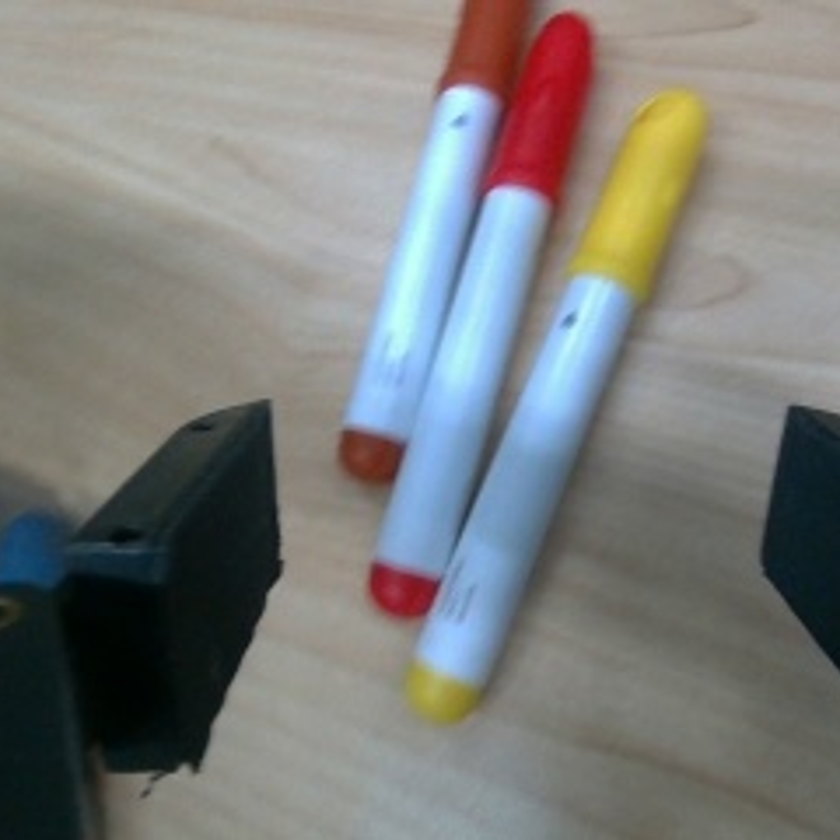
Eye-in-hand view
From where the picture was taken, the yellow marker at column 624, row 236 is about 0.151m away.
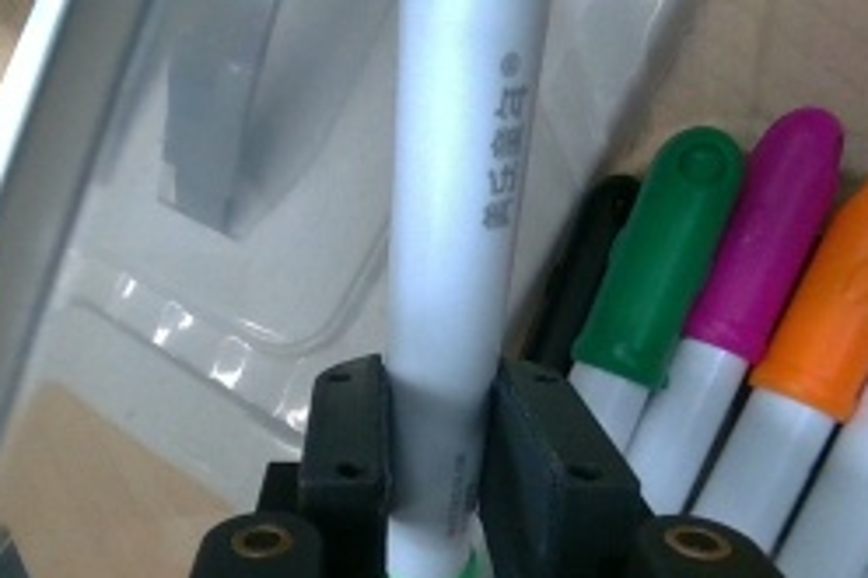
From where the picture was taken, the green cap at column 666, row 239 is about 0.139m away.
